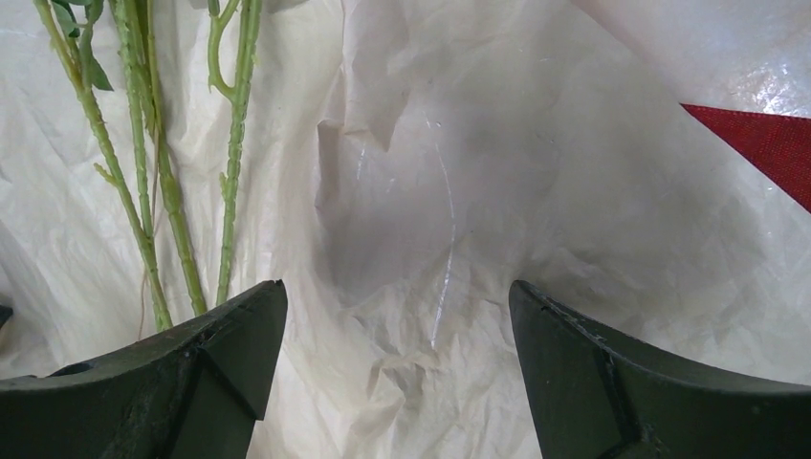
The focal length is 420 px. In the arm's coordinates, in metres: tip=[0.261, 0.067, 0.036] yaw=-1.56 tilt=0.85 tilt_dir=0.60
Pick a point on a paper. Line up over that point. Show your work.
Paper: pixel (480, 155)
Spot straight below the gripper: (425, 274)
Gap right in the image ~ 0.022 m
Gap up in the image ~ 0.048 m
Image right, in the arm's axes = (cos(yaw), sin(yaw)) = (cos(-1.56), sin(-1.56)) = (0.011, -1.000)
Image up, in the arm's axes = (-sin(yaw), cos(yaw)) = (1.000, 0.011)
Move = gap right * image right + gap up * image up = 0.022 * (0.011, -1.000) + 0.048 * (1.000, 0.011) = (0.048, -0.021) m
Goal = tip + move = (0.261, 0.067) + (0.048, -0.021) = (0.309, 0.046) m
Length of the move = sqrt(0.048**2 + (-0.021)**2) = 0.052 m
Lined up to begin with (within 0.02 m)? 0.052 >= 0.02, so no
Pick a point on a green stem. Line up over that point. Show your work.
Green stem: pixel (252, 33)
Spot straight below the gripper: (425, 274)
Gap right in the image ~ -0.084 m
Gap up in the image ~ 0.100 m
Image right, in the arm's axes = (cos(yaw), sin(yaw)) = (cos(-1.56), sin(-1.56)) = (0.011, -1.000)
Image up, in the arm's axes = (-sin(yaw), cos(yaw)) = (1.000, 0.011)
Move = gap right * image right + gap up * image up = -0.084 * (0.011, -1.000) + 0.100 * (1.000, 0.011) = (0.099, 0.085) m
Goal = tip + move = (0.261, 0.067) + (0.099, 0.085) = (0.360, 0.152) m
Length of the move = sqrt(0.099**2 + 0.085**2) = 0.130 m
Lined up to begin with (within 0.02 m)? 0.130 >= 0.02, so no
